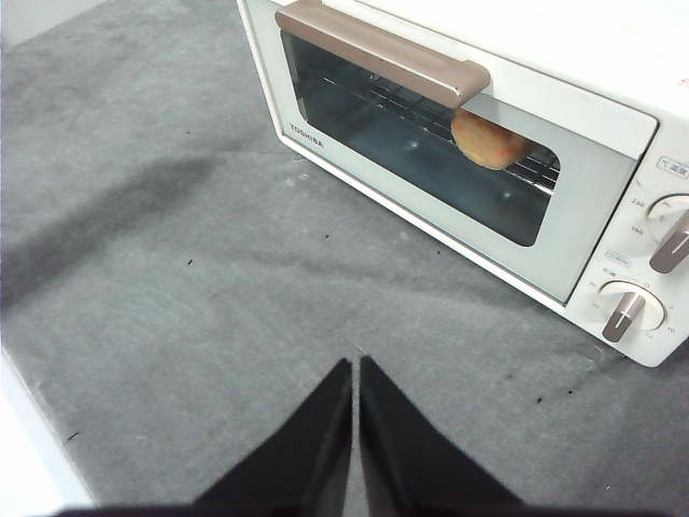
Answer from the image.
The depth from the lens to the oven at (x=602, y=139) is 0.23 m.
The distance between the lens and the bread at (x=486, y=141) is 0.30 m.
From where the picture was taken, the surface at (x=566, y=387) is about 0.34 m away.
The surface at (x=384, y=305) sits 0.39 m from the camera.
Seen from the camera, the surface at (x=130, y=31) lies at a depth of 0.67 m.
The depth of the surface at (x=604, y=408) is 0.33 m.
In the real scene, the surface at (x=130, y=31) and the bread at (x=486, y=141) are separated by 0.58 m, point to point.
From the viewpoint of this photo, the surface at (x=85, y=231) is 0.47 m away.
